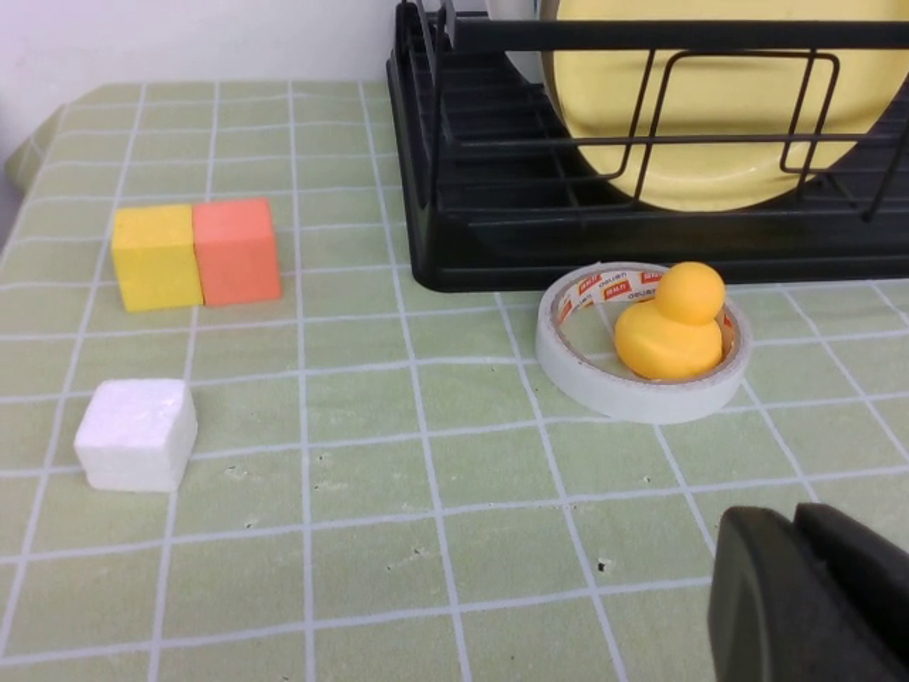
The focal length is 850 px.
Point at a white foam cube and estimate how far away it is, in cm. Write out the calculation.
Location: (137, 434)
Endpoints: (75, 436), (196, 436)
Size in the image = 196 - 75 = 121 px
Physical size ~ 4.5 cm
Depth = focal length * physical size / size in the image = 850 * 4.5 / 121 = 31.6 cm
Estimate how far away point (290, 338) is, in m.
0.41
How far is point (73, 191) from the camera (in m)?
0.51
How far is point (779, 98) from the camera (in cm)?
46.4
